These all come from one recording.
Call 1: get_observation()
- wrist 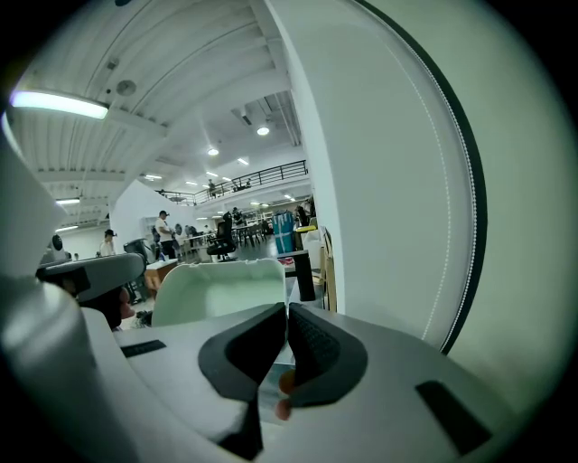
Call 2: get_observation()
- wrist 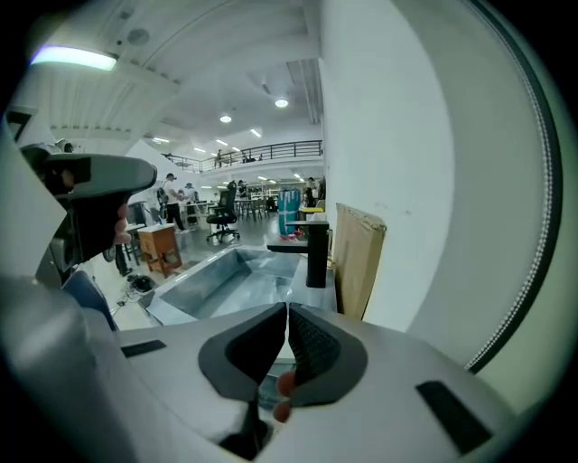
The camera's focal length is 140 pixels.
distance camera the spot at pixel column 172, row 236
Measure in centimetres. 168 cm
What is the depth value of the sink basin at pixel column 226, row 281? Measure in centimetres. 57 cm
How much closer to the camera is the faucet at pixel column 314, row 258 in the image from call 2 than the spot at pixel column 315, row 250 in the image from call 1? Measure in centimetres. 110 cm
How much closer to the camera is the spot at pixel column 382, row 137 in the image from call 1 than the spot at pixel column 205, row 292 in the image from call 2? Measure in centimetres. 33 cm
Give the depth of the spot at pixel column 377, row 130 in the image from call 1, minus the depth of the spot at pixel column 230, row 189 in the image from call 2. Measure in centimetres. -236 cm
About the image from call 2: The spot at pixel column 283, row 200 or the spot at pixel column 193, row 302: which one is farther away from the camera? the spot at pixel column 283, row 200
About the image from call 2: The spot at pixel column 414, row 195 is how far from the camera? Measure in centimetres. 9 cm
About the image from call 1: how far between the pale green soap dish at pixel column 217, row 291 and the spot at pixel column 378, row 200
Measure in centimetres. 22 cm
